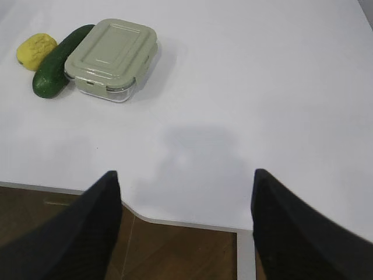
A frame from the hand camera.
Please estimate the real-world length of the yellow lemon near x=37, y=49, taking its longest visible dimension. 6.2 cm
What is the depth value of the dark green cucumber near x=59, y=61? 41.5 cm
